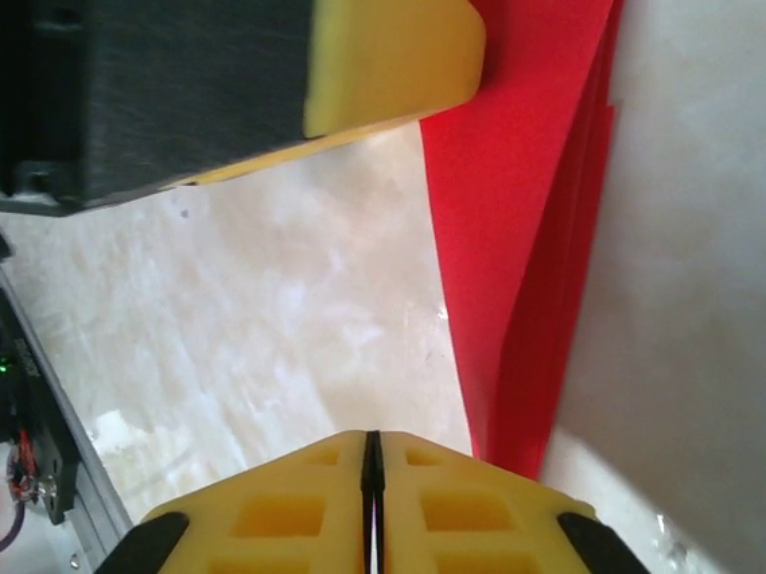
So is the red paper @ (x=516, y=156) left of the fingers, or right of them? Right.
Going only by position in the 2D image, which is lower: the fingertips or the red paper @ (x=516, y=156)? The fingertips.
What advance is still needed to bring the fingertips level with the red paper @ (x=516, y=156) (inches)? About 1.2 in.
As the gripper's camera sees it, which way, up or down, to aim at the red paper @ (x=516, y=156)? Up.
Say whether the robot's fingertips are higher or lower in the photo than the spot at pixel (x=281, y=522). Higher.
